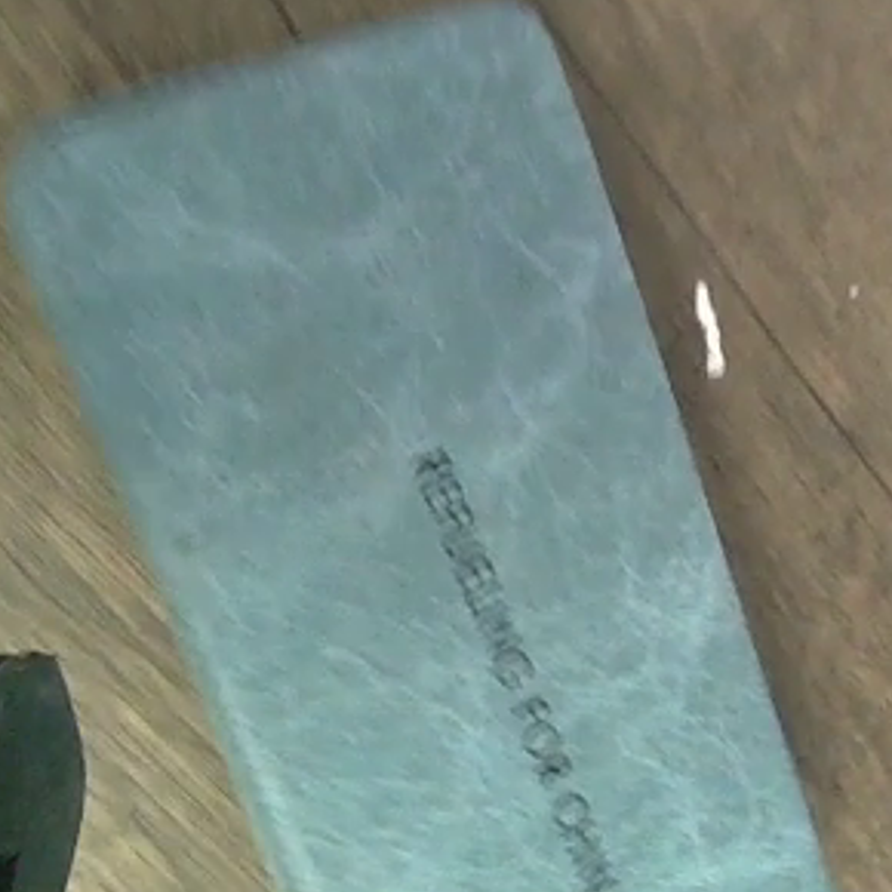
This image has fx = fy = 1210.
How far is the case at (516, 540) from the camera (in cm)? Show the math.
Real size ~ 6.5 cm
Opposite edges: (186, 651), (699, 480)
Apparent size = sqrt((699 - 186)**2 + (651 - 480)**2) = 541 px
Depth = focal length * real size / apparent size = 1210 * 6.5 / 541 = 14.5 cm
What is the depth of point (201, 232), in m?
0.13
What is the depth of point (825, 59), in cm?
20.3
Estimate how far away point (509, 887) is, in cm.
14.8
